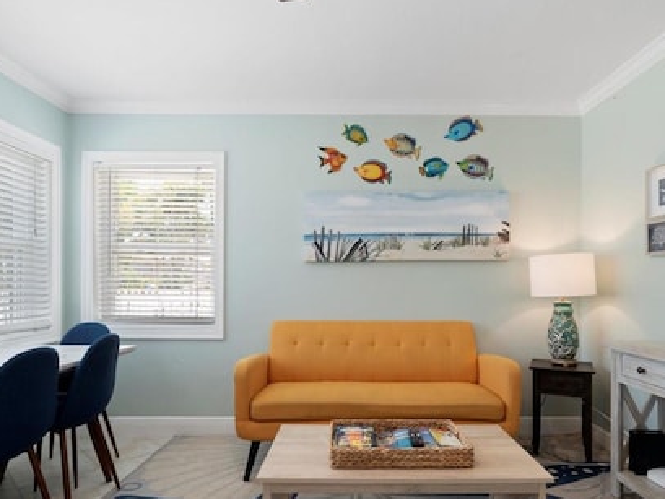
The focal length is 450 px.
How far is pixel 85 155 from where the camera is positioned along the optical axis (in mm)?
3645

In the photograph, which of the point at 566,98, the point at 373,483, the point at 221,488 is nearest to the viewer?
the point at 373,483

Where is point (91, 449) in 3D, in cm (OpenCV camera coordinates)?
(-168, 141, 314)

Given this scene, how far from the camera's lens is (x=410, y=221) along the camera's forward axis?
135 inches

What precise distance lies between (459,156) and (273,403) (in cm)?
229

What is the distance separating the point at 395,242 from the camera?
11.3 feet

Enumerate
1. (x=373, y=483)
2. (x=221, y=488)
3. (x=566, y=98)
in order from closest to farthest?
(x=373, y=483) → (x=221, y=488) → (x=566, y=98)

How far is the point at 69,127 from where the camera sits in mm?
3673

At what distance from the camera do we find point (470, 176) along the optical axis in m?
3.48

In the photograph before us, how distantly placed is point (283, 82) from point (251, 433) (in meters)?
2.35

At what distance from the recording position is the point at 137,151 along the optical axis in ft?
11.9

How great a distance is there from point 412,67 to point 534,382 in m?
2.24

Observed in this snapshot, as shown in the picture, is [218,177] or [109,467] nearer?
[109,467]

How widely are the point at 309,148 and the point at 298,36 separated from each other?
1003mm

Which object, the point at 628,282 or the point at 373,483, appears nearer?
the point at 373,483

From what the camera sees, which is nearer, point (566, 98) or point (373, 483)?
point (373, 483)

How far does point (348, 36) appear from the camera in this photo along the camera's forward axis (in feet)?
8.67

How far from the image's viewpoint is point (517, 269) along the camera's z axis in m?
3.42

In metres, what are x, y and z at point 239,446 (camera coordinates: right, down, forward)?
(-0.65, 1.41, 3.14)

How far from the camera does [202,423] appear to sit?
11.2 ft

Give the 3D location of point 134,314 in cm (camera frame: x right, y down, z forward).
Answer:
(-154, 52, 355)

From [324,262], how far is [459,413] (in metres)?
1.50

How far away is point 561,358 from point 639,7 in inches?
83.1
